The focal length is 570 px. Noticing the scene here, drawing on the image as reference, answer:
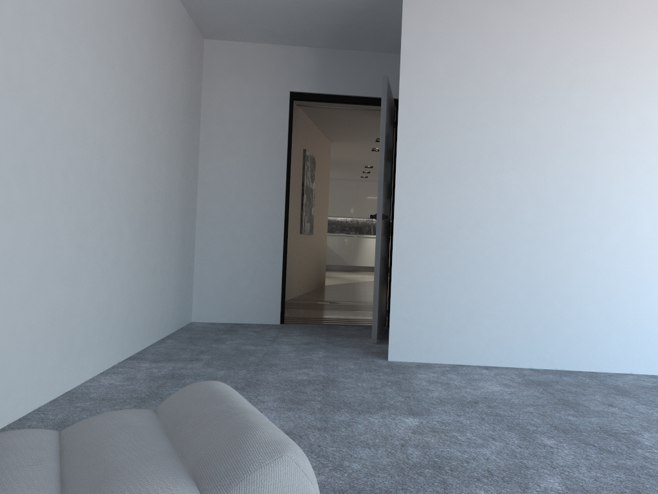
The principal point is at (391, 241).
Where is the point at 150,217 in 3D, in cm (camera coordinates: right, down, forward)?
(-159, -16, 374)

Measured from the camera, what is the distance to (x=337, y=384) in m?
2.98

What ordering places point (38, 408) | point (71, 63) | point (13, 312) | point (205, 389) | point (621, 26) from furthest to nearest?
point (621, 26) > point (71, 63) > point (38, 408) > point (13, 312) > point (205, 389)

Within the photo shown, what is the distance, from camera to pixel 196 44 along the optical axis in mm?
4756

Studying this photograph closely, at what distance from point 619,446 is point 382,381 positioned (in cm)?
129

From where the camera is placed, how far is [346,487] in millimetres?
1731

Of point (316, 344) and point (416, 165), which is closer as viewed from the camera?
point (416, 165)

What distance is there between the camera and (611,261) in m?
3.59

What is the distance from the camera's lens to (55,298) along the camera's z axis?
249cm

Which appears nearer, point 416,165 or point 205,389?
point 205,389

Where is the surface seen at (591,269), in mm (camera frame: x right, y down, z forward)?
(1275, 177, 3599)

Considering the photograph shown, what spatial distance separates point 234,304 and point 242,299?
85 mm

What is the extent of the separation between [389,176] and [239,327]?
5.92 feet

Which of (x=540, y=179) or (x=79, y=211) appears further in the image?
(x=540, y=179)

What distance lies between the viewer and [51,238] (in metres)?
2.44

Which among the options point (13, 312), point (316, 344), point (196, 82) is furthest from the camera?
point (196, 82)

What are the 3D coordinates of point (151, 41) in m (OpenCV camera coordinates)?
(-1.53, -1.28, 3.61)

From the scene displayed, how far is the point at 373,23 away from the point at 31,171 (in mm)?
2958

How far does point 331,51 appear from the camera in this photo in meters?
5.11

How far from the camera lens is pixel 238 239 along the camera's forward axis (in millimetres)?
5023

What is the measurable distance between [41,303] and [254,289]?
2677 mm

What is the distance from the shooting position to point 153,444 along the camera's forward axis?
3.52ft

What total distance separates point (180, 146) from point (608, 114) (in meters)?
3.13
